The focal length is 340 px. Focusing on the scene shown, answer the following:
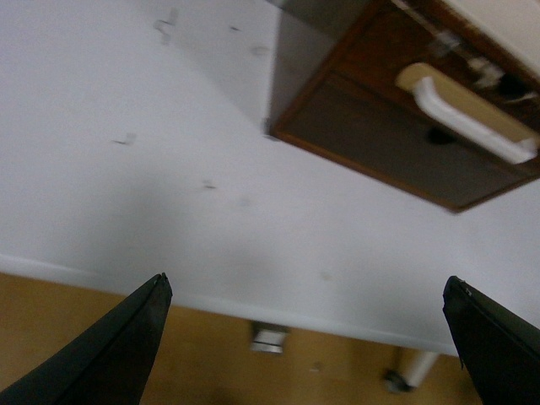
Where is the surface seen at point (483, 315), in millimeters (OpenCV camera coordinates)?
(53, 27, 83)

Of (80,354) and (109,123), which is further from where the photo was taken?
(109,123)

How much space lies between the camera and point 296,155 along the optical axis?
0.430 meters

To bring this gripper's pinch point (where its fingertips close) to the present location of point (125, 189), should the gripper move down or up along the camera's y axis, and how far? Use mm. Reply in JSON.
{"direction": "up", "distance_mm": 38}

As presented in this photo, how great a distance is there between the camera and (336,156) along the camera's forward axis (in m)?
0.431

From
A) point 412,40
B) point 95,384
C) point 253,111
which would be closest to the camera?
point 95,384

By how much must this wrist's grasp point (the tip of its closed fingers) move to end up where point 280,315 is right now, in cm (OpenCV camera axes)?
(0.2, 8.3, 22.5)

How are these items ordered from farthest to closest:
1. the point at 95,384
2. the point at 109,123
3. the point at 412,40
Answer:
the point at 109,123 > the point at 412,40 > the point at 95,384

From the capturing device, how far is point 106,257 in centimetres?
28.1

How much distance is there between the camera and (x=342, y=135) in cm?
39.3

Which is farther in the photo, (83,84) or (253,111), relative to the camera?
(253,111)

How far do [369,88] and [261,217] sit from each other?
0.556 feet

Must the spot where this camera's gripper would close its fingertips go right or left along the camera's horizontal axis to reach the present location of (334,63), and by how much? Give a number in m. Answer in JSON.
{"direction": "right", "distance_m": 0.050}

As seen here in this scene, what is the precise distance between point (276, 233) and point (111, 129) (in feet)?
0.657

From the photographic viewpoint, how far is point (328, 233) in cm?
39.9

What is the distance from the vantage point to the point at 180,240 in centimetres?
31.6

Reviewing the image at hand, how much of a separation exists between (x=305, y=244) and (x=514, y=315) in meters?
0.299

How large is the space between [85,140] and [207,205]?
13.2 cm

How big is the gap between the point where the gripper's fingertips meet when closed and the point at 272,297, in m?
0.239

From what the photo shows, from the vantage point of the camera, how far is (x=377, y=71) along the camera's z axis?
304 millimetres

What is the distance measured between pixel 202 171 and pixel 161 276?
0.903 ft

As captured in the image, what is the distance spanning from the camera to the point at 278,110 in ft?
1.307

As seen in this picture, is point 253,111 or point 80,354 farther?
point 253,111

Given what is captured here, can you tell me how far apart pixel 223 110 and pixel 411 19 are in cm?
23.0

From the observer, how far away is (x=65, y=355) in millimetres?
69

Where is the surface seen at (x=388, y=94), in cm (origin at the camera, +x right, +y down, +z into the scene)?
(11.5, -11.0, 32.5)

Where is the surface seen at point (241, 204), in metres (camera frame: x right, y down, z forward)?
(-0.030, -0.003, 0.364)
